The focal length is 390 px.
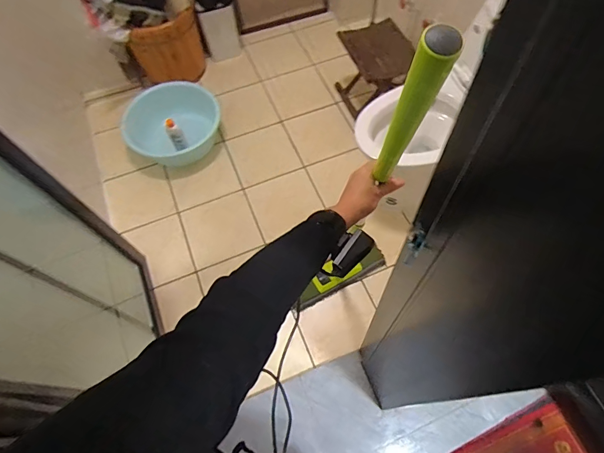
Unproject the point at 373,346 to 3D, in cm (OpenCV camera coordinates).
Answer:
(25.9, 43.4, 138.4)

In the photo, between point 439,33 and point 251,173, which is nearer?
point 439,33

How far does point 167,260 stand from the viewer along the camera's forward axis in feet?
5.097

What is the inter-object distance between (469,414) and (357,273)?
24.45 inches

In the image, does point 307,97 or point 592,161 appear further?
point 307,97

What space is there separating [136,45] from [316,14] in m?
1.035

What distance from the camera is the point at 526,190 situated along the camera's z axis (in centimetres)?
111.1

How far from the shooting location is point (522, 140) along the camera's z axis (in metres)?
0.937

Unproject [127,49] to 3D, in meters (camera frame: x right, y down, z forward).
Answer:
(-0.758, -0.770, 1.724)

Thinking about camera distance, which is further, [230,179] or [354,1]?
[354,1]

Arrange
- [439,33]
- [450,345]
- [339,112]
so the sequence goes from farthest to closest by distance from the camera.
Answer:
[339,112] → [450,345] → [439,33]

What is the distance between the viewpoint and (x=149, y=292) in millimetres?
1497

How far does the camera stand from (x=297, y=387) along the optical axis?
1.342 metres

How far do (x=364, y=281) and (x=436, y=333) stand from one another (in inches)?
13.90

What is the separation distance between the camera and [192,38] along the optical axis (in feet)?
5.987

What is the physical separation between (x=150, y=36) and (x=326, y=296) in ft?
4.315

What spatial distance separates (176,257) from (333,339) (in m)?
0.703

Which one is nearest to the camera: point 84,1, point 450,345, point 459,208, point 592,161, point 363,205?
point 363,205

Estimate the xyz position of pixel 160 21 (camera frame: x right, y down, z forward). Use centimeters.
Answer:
(-59.9, -87.2, 167.7)

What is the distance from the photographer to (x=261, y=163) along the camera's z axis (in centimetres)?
177.2

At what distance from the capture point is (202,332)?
1.287 feet

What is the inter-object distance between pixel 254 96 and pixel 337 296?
3.389ft

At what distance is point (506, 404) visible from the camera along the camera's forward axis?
4.193ft
